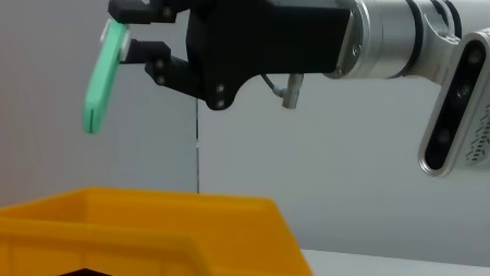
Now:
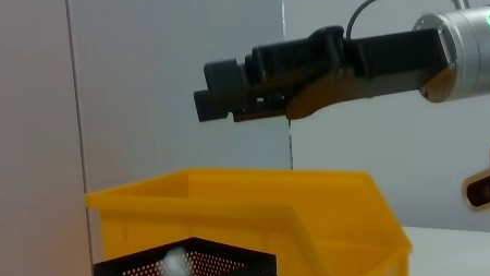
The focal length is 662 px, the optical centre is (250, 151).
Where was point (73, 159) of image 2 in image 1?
out of view
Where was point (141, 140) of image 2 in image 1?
[36, 156]
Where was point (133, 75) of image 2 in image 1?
[31, 87]
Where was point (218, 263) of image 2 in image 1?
out of view
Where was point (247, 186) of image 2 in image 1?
[149, 208]
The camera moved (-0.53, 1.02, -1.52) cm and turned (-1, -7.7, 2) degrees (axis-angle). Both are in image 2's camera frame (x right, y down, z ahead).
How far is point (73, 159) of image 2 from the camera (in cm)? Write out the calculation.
Same point in image 1: out of view, so can't triangulate
Estimated depth ≈ 58.9 cm
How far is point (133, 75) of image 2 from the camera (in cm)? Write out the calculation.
Same point in image 1: (31, 87)
Lens distortion: small
Without the rotation = (31, 87) rotated by (1, 7.7, -2) degrees = (124, 84)
Shift in x = 124 - 133 = -9 px, too small to triangulate
Estimated depth ≈ 65.7 cm
